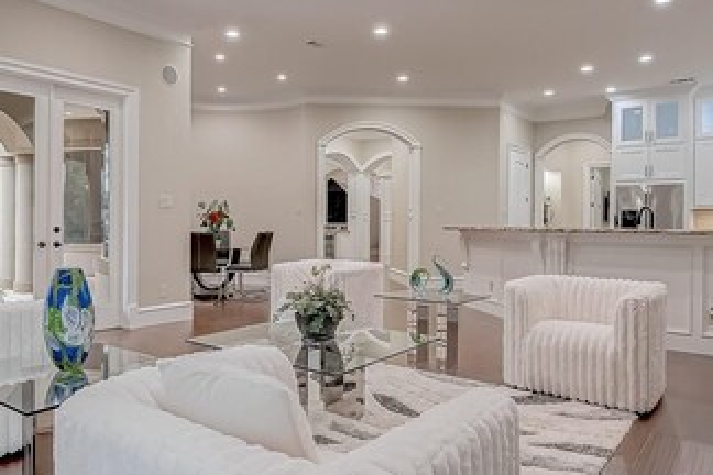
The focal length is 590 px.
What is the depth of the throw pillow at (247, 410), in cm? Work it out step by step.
Edges: (157, 368), (306, 415)
Real size ≈ 33.4 cm
Size in the image = sqrt((306 - 157)^2 + (415 - 368)^2) = 156 px
Distance = focal length * real size / size in the image = 590 * 33.4 / 156 = 126.3 cm
